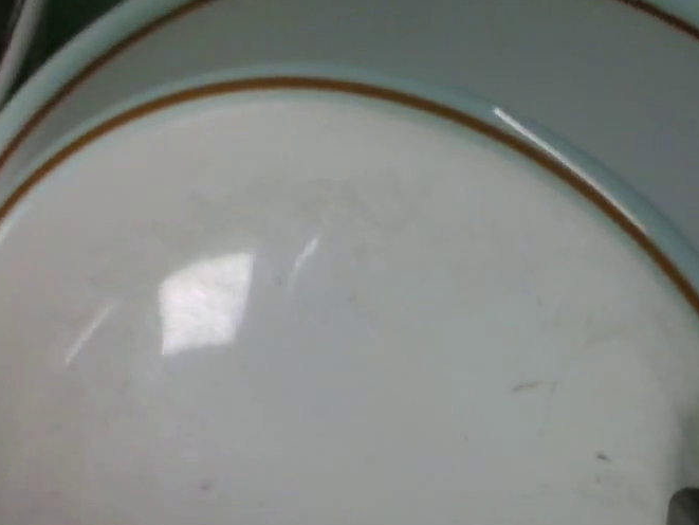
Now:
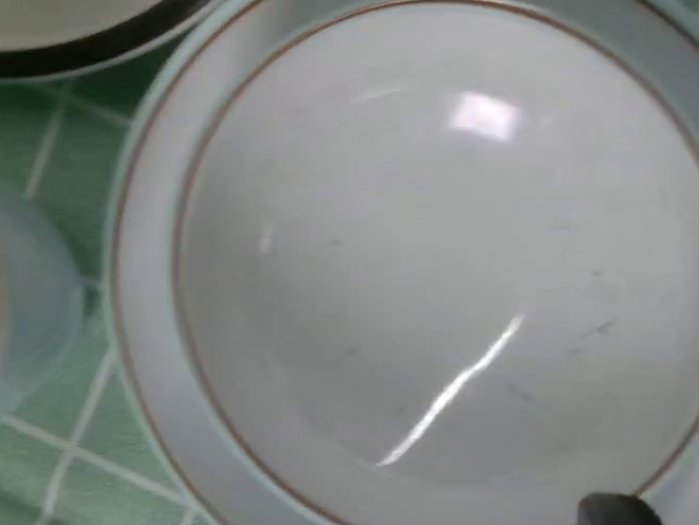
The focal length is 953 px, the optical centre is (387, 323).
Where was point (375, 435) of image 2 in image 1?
out of view
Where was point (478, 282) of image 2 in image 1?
[428, 501]
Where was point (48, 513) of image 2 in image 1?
out of view
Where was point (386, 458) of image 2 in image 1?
out of view
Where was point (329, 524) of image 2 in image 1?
out of view
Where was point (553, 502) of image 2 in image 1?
out of view
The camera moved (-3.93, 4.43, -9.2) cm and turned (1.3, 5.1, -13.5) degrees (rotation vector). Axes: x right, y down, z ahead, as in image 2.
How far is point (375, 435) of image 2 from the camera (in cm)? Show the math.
Match in image 1: out of view, so can't triangulate
Estimated depth ~ 25.5 cm
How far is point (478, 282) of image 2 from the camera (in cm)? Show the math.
Match in image 1: (428, 501)
Lens distortion: small
Corrected for the turn = (428, 501) rotated by (-1.3, -5.1, 13.5) degrees = (298, 518)
Shift in y = 518 - 282 = 236 px
Pixels from centre = 518 - 323 = 195 px
Depth = (focal length * move down - pixels from centre * move ahead) / shift = (953 * 4.43 - 195 * (-9.2)) / 236 = (4221.79 - (-1794)) / 236 = 6015.79 / 236 = 25.5 cm
